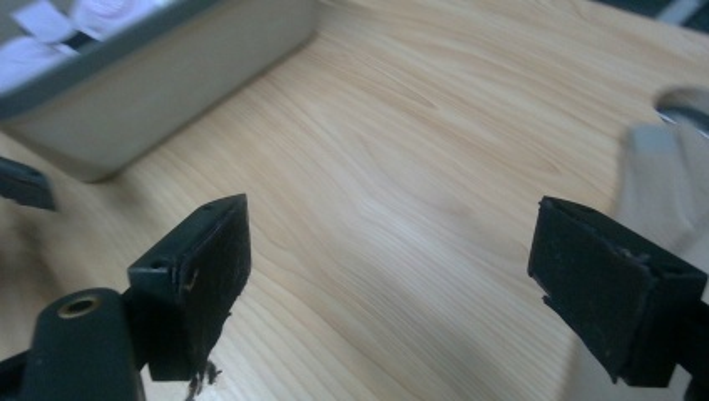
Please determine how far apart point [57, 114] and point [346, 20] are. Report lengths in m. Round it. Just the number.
0.25

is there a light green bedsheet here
no

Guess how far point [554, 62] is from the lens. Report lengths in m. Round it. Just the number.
0.29

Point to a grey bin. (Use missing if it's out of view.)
[169, 76]

